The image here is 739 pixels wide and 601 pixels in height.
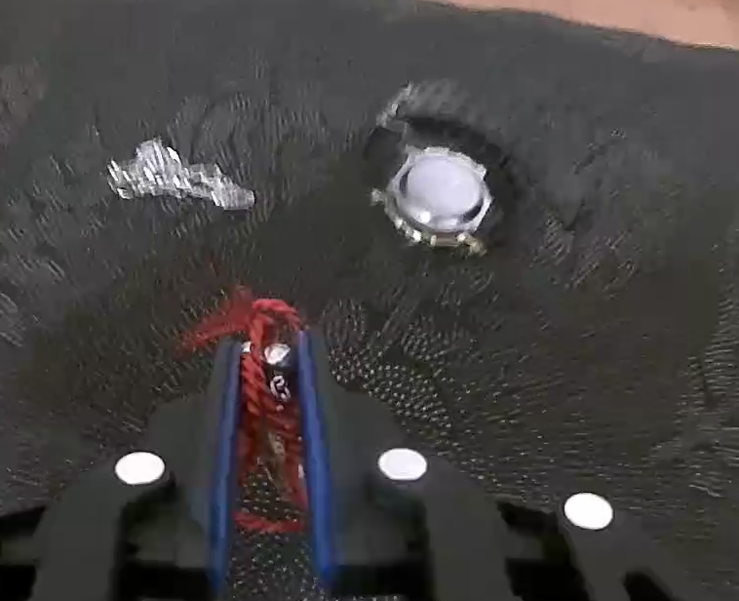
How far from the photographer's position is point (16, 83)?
0.273m

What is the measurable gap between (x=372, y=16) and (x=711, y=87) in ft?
0.728

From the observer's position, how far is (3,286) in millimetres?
216

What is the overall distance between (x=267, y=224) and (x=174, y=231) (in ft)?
0.129

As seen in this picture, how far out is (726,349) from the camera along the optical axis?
0.759 ft

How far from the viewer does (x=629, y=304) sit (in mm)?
239

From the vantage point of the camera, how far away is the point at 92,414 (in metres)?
0.197

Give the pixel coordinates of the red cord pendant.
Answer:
[268, 347]

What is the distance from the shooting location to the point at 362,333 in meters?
0.224

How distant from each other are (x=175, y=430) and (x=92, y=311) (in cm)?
14.8

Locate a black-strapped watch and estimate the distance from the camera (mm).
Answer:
[439, 191], 238 mm

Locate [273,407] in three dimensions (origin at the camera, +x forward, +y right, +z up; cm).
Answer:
(11.4, -1.8, -2.1)

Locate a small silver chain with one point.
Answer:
(175, 181)

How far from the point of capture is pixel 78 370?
0.204m

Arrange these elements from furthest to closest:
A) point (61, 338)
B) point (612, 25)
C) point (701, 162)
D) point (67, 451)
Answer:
point (612, 25) > point (701, 162) > point (61, 338) > point (67, 451)

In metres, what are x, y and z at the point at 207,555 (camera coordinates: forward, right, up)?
(0.070, -0.019, -0.033)

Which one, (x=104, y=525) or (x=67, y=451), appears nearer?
(x=104, y=525)

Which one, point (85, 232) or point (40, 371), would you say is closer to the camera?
point (40, 371)

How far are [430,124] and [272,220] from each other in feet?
0.259

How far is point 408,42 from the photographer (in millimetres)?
308
